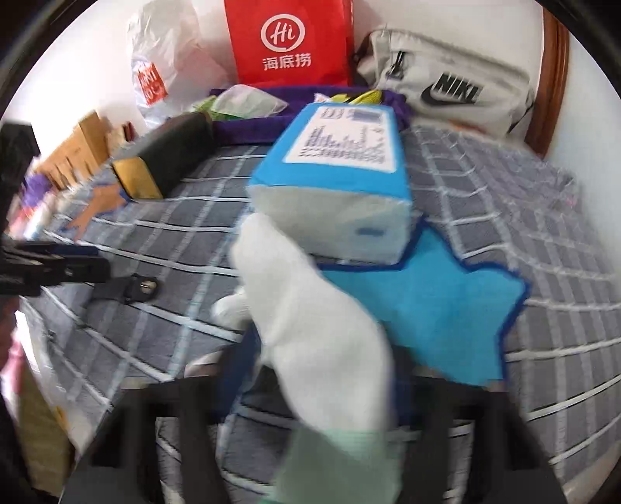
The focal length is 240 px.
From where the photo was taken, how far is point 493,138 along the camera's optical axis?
31.0cm

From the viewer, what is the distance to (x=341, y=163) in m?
0.12

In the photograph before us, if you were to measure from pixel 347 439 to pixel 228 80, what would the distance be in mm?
593

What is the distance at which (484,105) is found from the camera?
276mm

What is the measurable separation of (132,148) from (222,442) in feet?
0.97

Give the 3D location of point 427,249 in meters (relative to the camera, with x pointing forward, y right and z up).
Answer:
(0.155, 0.079, 0.010)

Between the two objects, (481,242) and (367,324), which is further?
(481,242)

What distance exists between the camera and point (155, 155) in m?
0.19

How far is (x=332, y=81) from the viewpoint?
35.1 cm

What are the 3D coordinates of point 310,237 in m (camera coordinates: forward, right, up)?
(0.145, -0.003, 0.016)

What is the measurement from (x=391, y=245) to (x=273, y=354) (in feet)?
0.29

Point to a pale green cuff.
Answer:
(336, 468)

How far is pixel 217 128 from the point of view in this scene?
0.26 meters

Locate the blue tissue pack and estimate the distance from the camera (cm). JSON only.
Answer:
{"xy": [337, 186], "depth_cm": 11.5}

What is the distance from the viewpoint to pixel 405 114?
0.938 ft

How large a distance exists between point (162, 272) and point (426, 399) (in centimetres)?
18.5

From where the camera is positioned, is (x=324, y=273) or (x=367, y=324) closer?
(x=367, y=324)

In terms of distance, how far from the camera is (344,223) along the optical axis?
0.427ft
